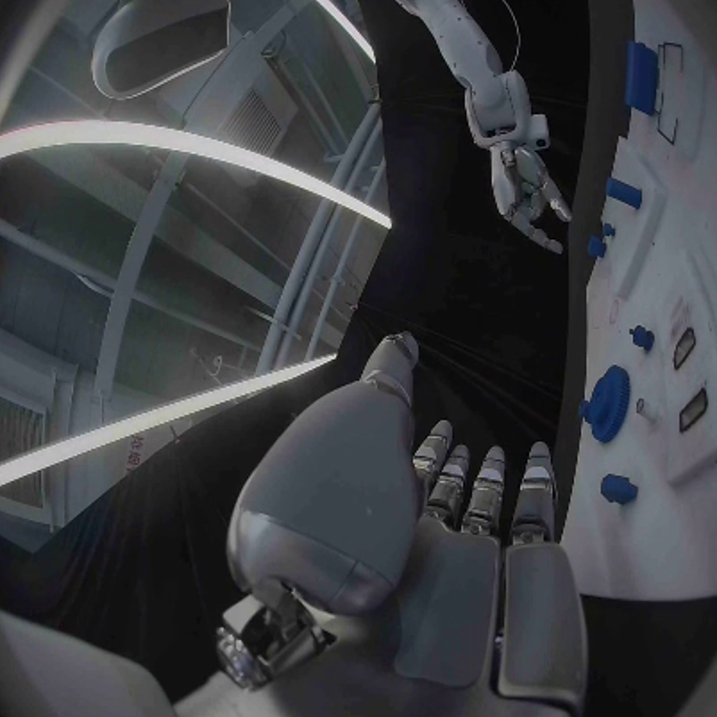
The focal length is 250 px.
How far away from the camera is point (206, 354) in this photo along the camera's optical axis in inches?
82.33

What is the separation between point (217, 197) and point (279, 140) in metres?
0.834

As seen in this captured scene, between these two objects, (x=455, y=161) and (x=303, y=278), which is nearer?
(x=455, y=161)

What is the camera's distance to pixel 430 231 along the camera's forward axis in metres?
1.473

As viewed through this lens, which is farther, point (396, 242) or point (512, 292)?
point (396, 242)

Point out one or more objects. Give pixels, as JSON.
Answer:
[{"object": "knob", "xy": [608, 403]}]

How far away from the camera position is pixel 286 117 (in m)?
1.984

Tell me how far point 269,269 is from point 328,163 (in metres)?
1.212

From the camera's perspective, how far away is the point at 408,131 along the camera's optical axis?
1207mm

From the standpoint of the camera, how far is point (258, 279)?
218.9cm

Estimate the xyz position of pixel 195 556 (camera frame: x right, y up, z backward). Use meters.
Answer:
(-0.429, -0.405, -0.476)

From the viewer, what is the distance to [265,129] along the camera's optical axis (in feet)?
6.232

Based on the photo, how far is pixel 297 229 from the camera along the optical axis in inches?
92.13

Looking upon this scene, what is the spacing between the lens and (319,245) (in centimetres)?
243.7

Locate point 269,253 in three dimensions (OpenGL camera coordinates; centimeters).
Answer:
(-86.0, 80.9, -220.0)

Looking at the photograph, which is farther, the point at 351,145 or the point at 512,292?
the point at 351,145

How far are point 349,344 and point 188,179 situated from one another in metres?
1.686

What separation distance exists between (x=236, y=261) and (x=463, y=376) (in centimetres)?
198.0
